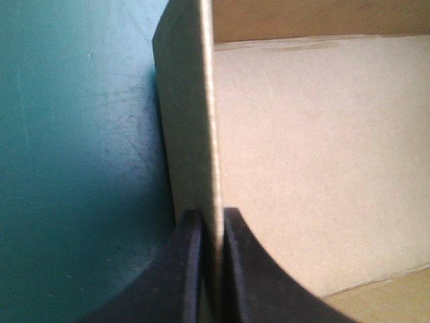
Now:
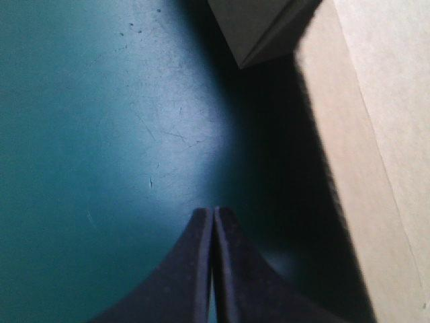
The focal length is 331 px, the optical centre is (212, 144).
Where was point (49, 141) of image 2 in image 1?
out of view
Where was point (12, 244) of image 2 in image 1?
out of view
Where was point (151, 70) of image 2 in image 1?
out of view
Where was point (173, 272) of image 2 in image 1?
on the gripper
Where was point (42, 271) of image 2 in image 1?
out of view
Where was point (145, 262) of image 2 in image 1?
out of view
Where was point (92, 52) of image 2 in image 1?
out of view
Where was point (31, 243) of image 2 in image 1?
out of view
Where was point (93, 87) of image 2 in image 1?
out of view
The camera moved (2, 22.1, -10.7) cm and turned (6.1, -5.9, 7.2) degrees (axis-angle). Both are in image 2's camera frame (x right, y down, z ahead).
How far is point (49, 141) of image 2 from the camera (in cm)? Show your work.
Match in image 1: out of view, so can't triangulate
Estimated depth: about 27.5 cm
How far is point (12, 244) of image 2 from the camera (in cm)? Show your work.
Match in image 1: out of view, so can't triangulate
Estimated depth: about 25.8 cm
